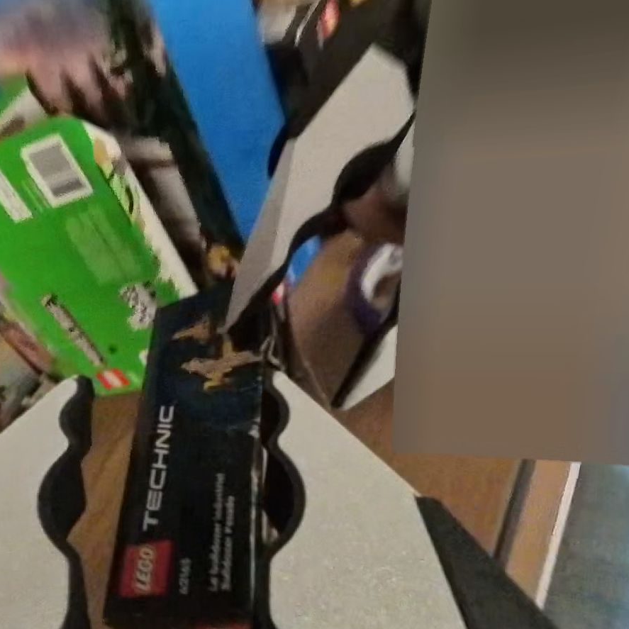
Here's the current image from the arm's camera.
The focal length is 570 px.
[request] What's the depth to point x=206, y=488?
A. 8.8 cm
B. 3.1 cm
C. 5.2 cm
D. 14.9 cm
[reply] D.
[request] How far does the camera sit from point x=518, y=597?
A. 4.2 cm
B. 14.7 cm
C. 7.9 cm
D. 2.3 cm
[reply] C.
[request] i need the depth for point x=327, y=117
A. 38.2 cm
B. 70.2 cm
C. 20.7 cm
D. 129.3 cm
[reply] C.
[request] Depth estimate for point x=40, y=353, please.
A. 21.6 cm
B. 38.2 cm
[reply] B.
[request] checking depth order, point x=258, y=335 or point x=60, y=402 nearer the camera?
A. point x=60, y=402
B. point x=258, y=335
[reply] A.
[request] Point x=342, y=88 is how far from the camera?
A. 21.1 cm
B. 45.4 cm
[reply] A.
